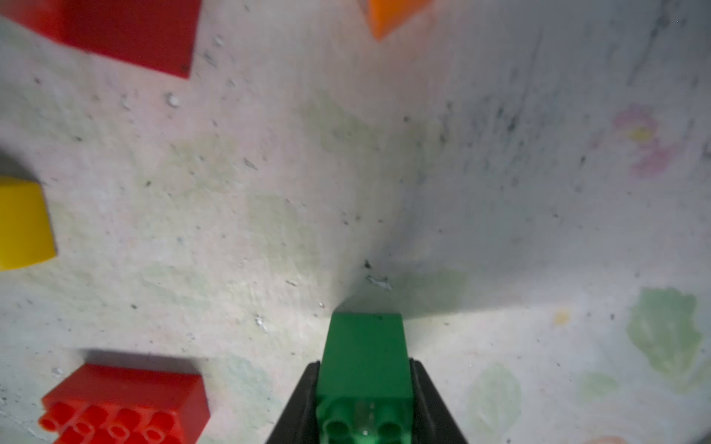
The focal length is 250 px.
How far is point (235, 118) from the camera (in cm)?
8.9
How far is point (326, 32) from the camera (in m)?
0.079
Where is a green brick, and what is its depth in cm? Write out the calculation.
Position in the image: (364, 386)
Edges: (318, 378), (411, 378)
Span in the image = 411 - 318 = 93 px
True span ≈ 3.0 cm
Depth = focal length × true span / span in the image = 250 × 3.0 / 93 = 8.1 cm
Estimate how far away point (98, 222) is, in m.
0.105
